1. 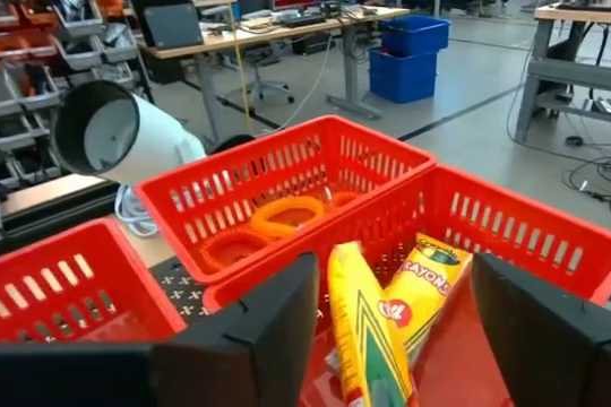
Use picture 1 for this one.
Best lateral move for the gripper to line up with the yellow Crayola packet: right.
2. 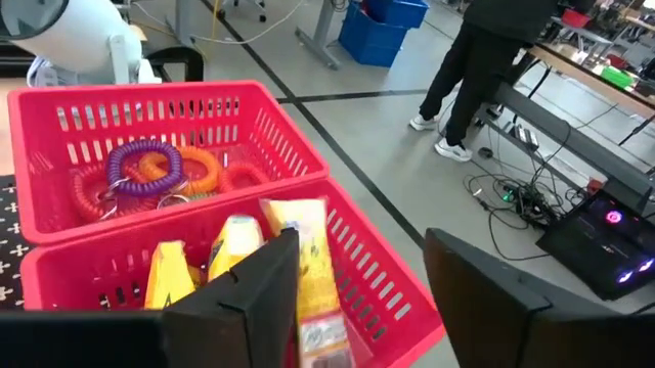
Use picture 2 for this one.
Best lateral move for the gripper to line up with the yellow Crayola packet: left.
